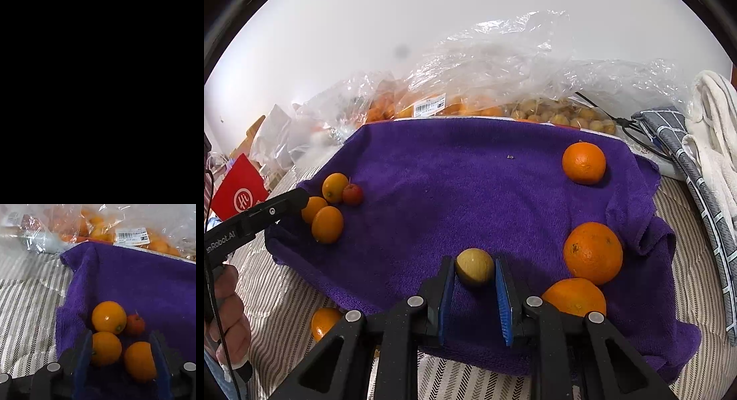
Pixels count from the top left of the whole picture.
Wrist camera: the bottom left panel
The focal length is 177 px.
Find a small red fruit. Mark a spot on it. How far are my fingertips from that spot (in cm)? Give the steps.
Where the fingertips would meet: at (122, 334), depth ~ 13.1 cm
Small red fruit: at (135, 324), depth ~ 17.4 cm
Forward = object depth - fingertip depth = 17.4 - 13.1 = 4.3 cm
Right of the fingertips ~ 1.4 cm
Down from the fingertips ~ 0.1 cm
Distance = sqrt(forward**2 + right**2 + down**2) = sqrt(4.3**2 + 1.4**2 + 0.1**2) = 4.5 cm
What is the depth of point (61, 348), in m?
0.123
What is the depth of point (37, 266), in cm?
22.4
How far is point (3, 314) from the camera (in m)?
0.158
